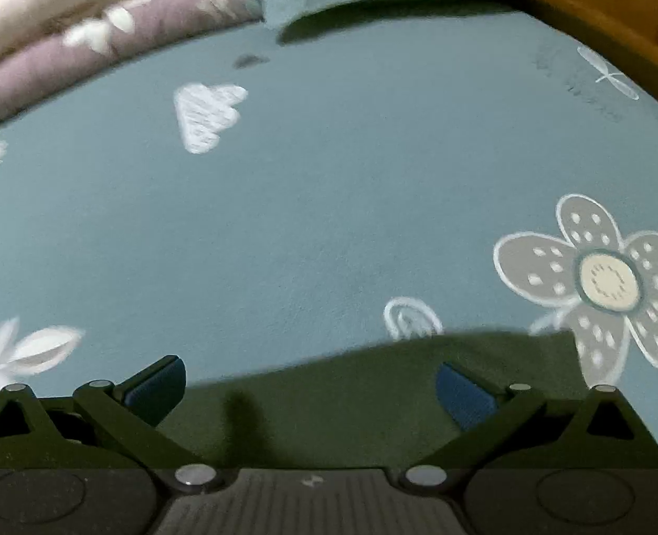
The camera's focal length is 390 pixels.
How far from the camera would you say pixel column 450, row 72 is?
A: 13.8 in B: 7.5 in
A
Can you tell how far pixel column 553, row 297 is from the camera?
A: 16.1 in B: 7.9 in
B
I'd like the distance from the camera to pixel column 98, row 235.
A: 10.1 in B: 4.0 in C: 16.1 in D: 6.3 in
A
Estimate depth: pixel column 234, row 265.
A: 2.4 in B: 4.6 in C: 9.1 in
C
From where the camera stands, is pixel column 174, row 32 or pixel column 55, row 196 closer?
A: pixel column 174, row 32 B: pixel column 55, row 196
B
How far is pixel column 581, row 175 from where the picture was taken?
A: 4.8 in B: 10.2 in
B
